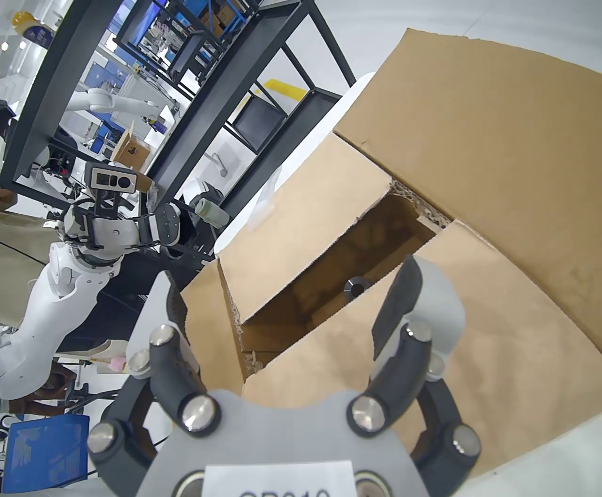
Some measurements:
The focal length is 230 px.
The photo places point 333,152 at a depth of 253mm.
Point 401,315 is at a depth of 79mm.
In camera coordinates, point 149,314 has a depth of 89mm.
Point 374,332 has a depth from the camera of 94mm.
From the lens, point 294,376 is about 188mm away.
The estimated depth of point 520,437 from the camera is 103mm.
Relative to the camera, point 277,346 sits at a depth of 284mm.
